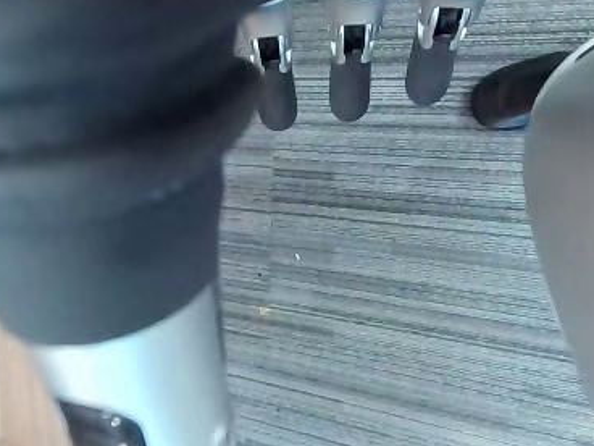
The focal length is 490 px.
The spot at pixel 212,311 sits 6 cm from the camera.
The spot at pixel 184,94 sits 5 cm from the camera.
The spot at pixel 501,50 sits 55 cm from the camera.
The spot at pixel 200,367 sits 6 cm from the camera.
